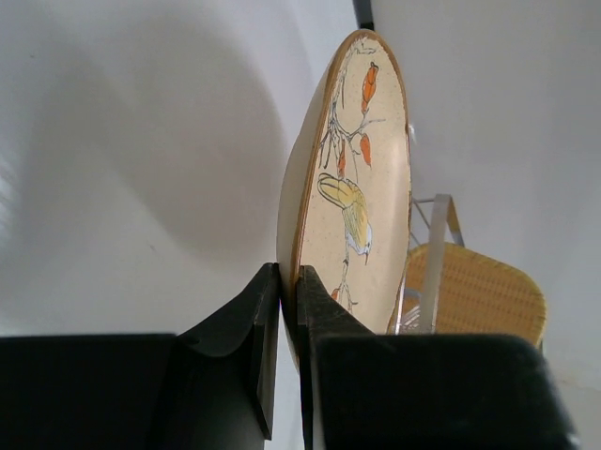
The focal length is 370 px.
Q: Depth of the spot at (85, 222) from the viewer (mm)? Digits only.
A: 155
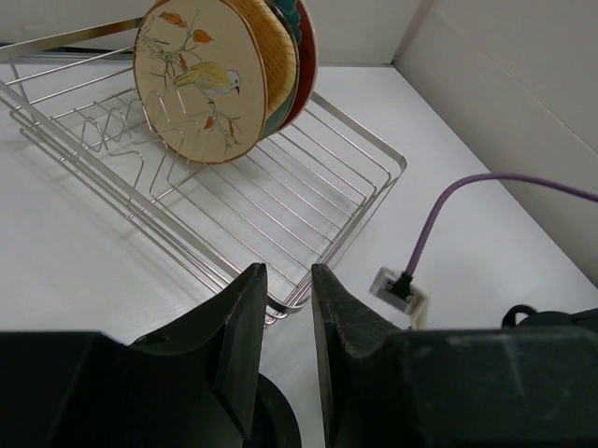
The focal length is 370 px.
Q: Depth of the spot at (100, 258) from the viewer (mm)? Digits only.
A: 389
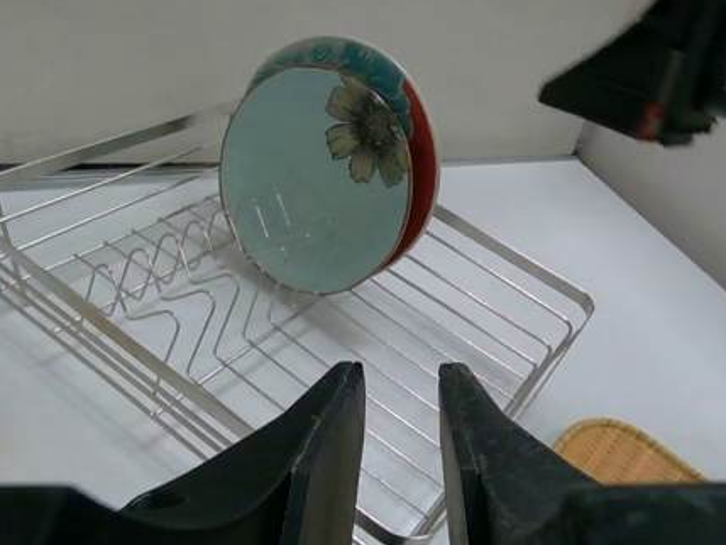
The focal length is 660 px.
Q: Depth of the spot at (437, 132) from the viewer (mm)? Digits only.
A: 929
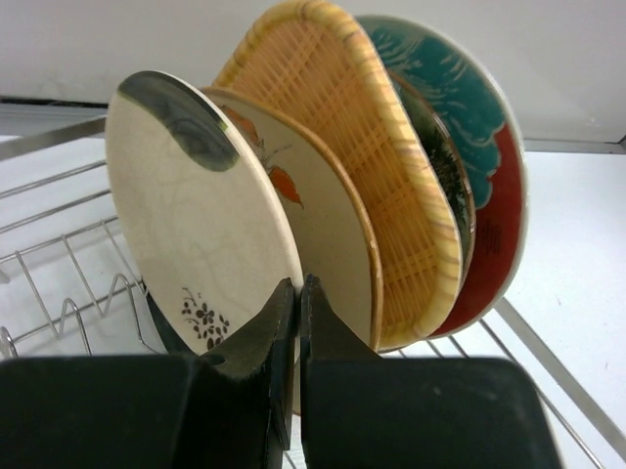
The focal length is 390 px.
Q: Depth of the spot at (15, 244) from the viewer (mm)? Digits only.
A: 311
